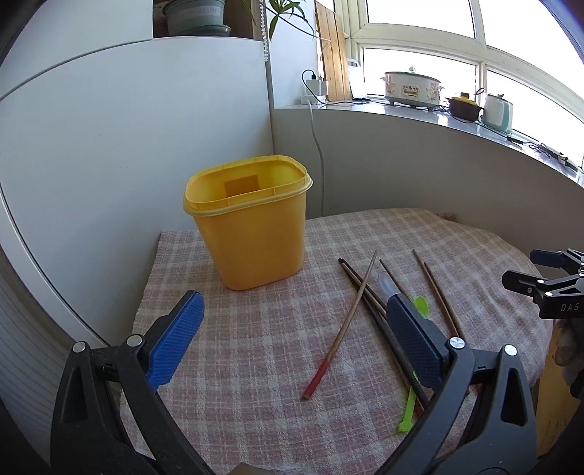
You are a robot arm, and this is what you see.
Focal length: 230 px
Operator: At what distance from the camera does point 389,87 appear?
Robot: Around 29.0 inches.
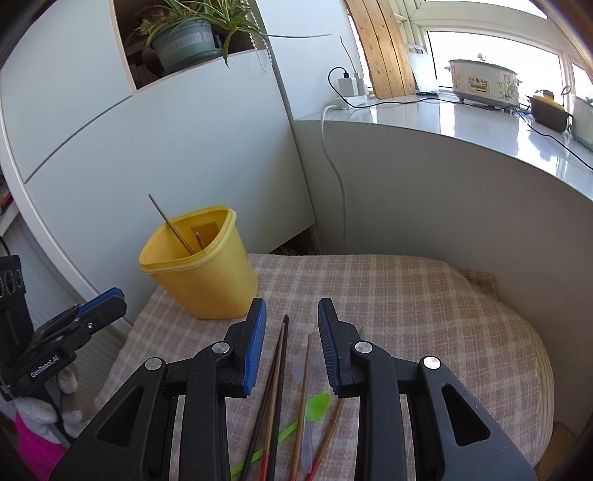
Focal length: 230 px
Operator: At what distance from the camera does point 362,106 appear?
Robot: Around 19.4 inches.
